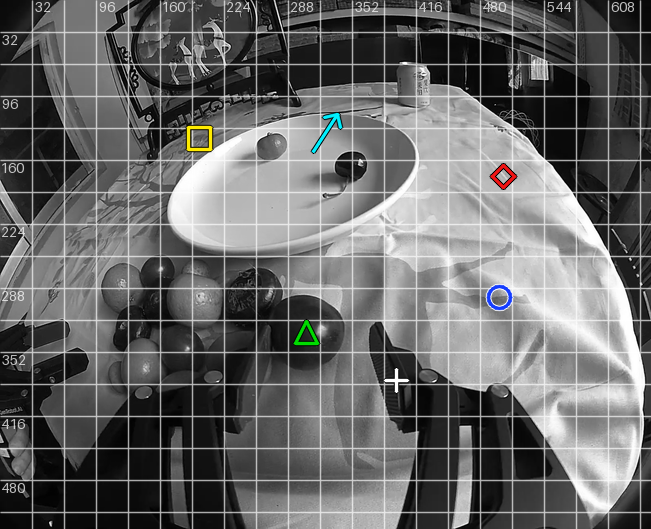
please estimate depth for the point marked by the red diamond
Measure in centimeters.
20.6 cm
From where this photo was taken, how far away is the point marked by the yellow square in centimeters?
44.0 cm
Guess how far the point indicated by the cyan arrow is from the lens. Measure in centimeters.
29.0 cm
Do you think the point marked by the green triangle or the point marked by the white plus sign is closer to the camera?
The point marked by the white plus sign
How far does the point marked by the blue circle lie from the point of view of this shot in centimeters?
13.1 cm
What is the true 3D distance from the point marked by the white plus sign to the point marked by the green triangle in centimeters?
5.0 cm
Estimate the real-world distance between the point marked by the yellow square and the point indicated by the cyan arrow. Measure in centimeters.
32.5 cm
